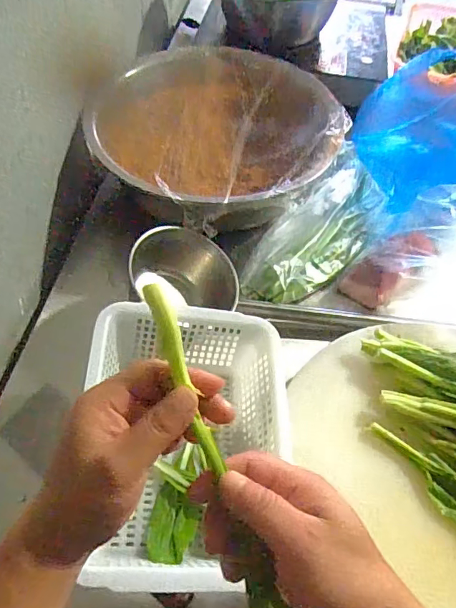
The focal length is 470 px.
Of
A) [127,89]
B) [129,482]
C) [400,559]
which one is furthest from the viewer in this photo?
[127,89]

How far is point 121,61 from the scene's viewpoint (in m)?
0.888

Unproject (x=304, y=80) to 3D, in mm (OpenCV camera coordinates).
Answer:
(137, -398, 841)

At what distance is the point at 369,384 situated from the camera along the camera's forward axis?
1.902ft

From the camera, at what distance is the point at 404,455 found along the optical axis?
0.538 meters

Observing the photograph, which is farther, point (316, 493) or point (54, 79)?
point (54, 79)

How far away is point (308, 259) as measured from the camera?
730 millimetres

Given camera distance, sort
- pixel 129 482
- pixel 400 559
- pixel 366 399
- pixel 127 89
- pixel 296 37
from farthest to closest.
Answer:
1. pixel 296 37
2. pixel 127 89
3. pixel 366 399
4. pixel 400 559
5. pixel 129 482

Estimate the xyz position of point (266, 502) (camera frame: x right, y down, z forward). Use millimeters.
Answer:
(21, 109, 261)

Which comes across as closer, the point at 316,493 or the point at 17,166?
the point at 316,493

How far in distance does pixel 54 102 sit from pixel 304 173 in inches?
14.78

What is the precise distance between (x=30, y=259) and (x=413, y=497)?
58.5cm

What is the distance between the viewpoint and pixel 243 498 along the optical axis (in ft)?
0.867

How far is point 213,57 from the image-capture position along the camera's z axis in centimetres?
83.2

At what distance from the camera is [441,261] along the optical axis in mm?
825

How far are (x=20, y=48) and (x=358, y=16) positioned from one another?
83.7cm

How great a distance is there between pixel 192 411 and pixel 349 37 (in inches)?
41.05

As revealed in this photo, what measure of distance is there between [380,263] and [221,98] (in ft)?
1.315

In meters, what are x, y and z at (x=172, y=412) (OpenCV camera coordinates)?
(-0.031, 0.061, 0.268)

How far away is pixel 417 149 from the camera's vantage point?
80.2 centimetres

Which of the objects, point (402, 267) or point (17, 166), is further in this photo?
point (402, 267)

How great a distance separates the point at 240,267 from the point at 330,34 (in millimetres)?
661

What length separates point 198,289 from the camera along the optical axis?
2.297 ft
